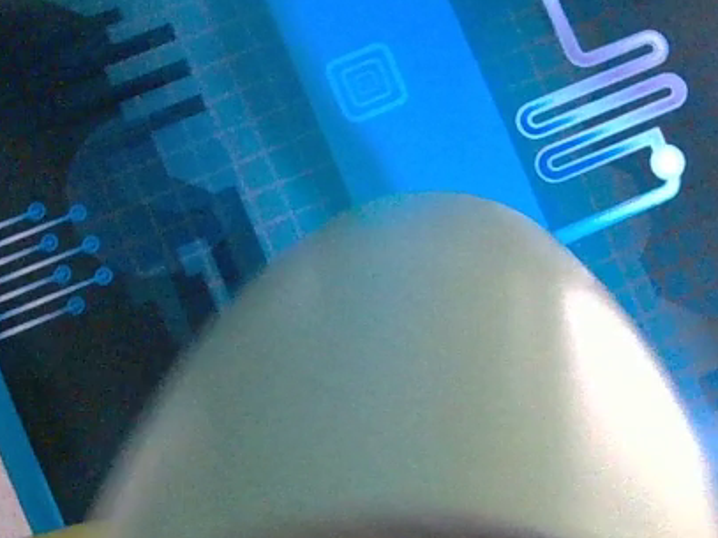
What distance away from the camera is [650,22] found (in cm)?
77.2

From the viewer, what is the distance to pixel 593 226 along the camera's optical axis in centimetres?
75.3

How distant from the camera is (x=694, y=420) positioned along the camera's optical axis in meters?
0.727

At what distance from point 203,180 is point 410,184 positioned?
0.736 feet

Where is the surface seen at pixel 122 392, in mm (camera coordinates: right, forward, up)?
(-249, 753, -132)

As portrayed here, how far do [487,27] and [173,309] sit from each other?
46.7 cm

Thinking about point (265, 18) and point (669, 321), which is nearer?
point (669, 321)

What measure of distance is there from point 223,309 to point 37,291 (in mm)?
195

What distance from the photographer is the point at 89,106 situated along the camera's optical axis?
79.0 centimetres

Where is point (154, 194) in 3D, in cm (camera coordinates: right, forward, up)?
(-21.8, 77.7, 7.8)

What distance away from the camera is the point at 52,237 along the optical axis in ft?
2.544

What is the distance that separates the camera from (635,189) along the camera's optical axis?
754mm

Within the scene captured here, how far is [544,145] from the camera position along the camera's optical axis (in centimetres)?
76.4

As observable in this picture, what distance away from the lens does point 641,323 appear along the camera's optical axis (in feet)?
2.427

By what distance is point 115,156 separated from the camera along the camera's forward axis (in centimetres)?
78.3

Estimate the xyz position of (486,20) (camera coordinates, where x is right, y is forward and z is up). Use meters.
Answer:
(0.145, 0.781, 0.280)

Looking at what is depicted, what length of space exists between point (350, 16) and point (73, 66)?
0.305 m

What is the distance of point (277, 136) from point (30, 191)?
269 mm

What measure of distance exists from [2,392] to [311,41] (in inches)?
19.62
